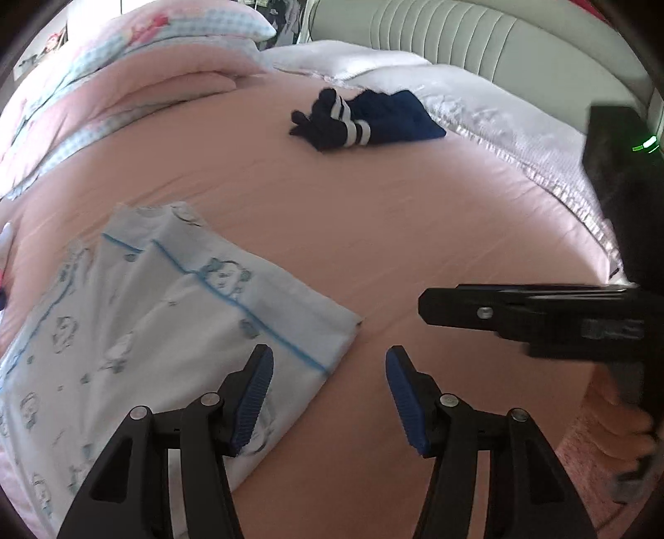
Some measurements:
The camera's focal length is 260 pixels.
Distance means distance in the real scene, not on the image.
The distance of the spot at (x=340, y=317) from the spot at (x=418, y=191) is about 15.0 cm.
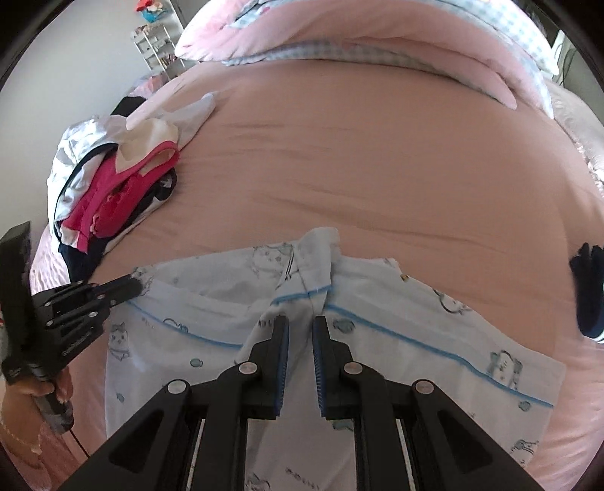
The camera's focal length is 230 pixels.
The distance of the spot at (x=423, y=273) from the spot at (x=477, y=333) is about 5.0 cm.
